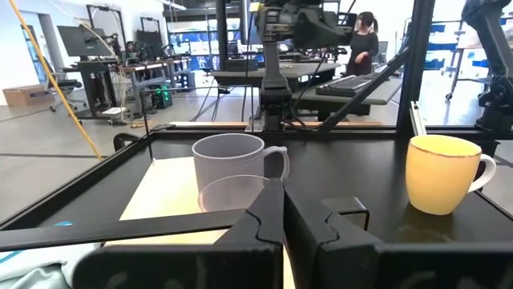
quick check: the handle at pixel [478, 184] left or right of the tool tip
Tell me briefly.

Right!

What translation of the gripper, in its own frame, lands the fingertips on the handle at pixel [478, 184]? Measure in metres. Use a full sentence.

Move 0.326 metres to the right, 0.132 metres down and 0.256 metres forward.

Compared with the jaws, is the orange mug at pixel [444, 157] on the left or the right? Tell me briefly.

Right, judging by the image.

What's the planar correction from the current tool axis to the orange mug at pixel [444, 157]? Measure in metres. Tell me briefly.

Shift 0.239 metres to the right and 0.075 metres down.

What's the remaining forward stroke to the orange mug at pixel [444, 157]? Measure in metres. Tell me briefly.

It's 0.225 metres.

